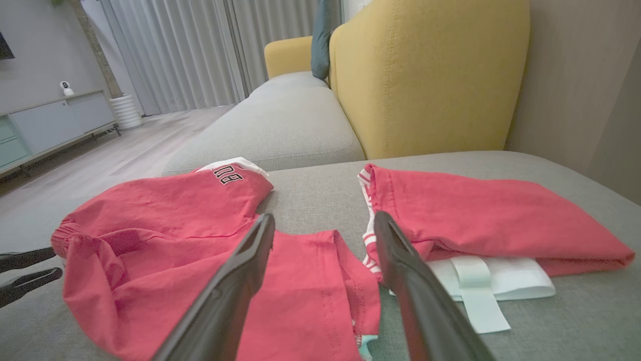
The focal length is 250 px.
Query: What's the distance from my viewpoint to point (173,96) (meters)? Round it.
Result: It's 3.42 meters away.
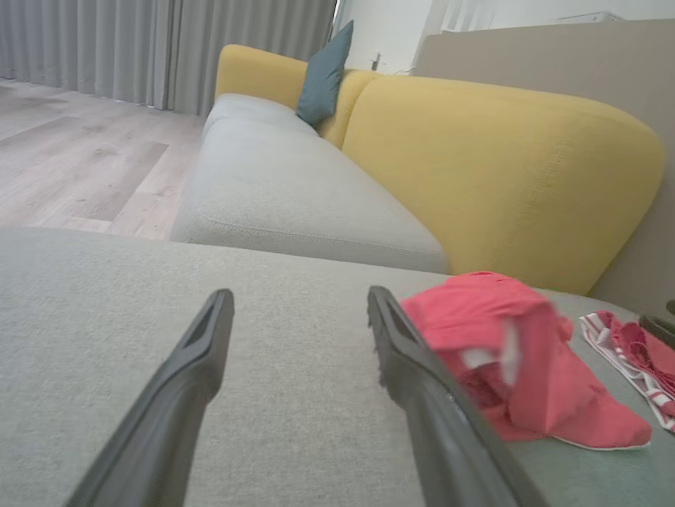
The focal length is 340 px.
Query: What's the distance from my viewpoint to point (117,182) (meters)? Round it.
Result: It's 1.40 meters away.
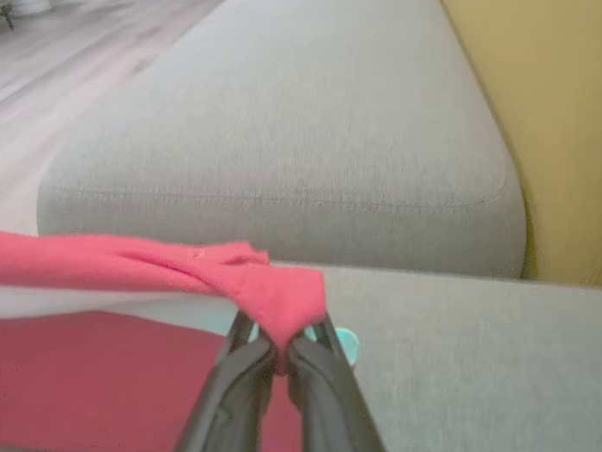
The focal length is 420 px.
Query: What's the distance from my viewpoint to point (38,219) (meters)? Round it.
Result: It's 0.49 meters away.
